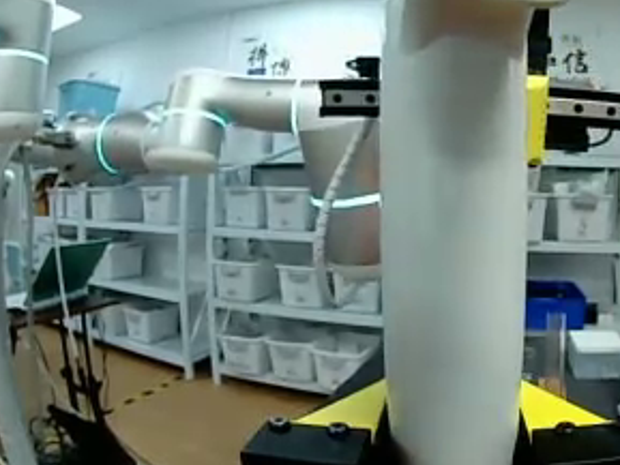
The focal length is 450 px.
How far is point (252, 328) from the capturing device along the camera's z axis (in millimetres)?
2930

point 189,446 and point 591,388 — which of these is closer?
point 591,388

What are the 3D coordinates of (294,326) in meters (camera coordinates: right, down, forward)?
(-0.111, 0.588, 2.838)

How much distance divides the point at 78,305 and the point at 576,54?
287.3 cm

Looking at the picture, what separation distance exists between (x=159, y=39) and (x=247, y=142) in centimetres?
187.0

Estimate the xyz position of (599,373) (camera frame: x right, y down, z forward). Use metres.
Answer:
(0.525, 0.279, 0.693)

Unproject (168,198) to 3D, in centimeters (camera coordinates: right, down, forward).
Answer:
(-92.6, -20.8, 282.0)

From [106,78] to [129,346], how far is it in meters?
2.49

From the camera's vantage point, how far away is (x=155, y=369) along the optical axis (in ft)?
9.57

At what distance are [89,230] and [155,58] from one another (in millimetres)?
1533

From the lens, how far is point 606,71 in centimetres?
217.2

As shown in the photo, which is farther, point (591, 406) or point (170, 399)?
point (170, 399)

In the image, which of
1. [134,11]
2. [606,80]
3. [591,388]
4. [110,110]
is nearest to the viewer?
[591,388]

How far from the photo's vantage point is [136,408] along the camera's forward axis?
7.517 ft

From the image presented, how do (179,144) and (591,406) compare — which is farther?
(179,144)

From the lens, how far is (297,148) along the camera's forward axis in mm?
2472

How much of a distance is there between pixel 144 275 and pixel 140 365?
81.6cm

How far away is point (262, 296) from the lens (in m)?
2.73

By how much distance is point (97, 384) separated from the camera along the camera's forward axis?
1.43 m

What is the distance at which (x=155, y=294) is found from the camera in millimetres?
2992

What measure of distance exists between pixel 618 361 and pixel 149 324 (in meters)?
3.00

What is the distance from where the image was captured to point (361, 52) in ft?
9.34

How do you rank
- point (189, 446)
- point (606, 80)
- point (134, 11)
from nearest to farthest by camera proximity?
point (189, 446) < point (606, 80) < point (134, 11)
